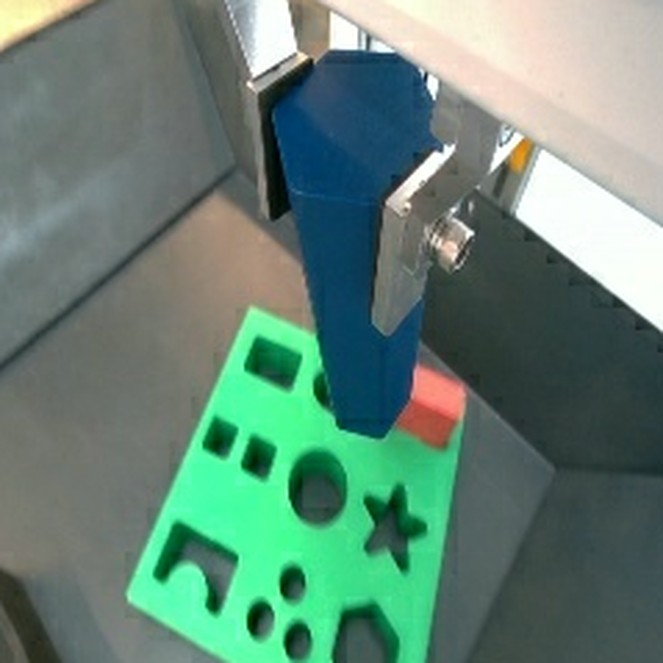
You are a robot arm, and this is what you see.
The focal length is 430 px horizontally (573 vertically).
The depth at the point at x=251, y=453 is 16.2in.
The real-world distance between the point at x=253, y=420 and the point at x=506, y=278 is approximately 9.9in.
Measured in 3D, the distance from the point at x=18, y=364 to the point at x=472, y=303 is 19.5in.
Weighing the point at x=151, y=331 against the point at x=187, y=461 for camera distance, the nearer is the point at x=187, y=461.
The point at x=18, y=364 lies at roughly 18.4in from the camera.
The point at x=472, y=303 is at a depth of 17.2in.
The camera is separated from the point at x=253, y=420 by 15.9in.
